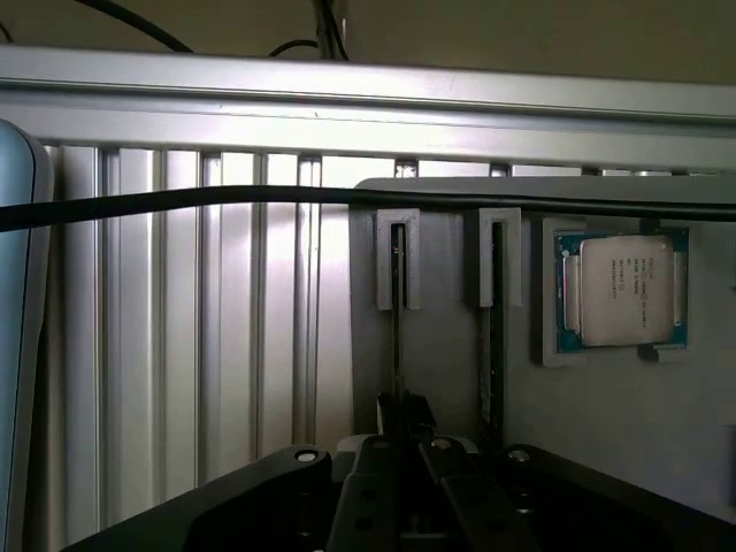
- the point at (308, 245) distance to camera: 7.3 inches.
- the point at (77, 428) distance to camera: 7.2 inches.
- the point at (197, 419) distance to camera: 7.3 inches.
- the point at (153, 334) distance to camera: 7.2 inches.
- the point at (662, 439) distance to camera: 7.4 inches.
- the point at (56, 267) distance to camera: 7.1 inches.
